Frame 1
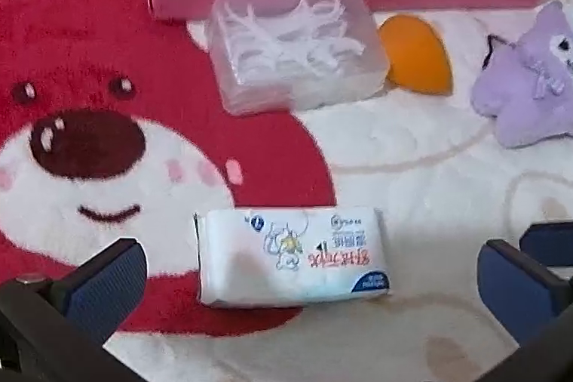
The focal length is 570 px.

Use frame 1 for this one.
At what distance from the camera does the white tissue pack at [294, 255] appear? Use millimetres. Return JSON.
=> {"result_mm": 236}
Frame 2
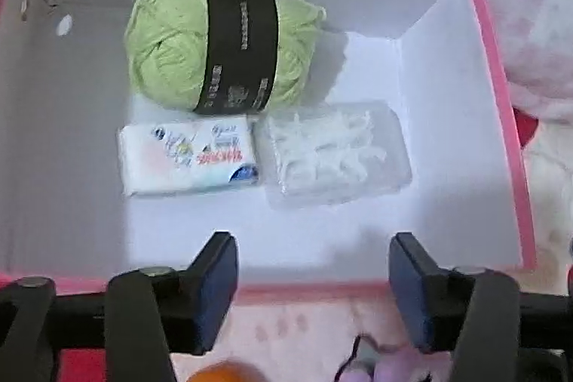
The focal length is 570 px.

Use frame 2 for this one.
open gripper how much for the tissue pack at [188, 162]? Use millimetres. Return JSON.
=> {"result_mm": 42}
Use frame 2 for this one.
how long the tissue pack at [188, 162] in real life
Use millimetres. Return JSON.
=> {"result_mm": 81}
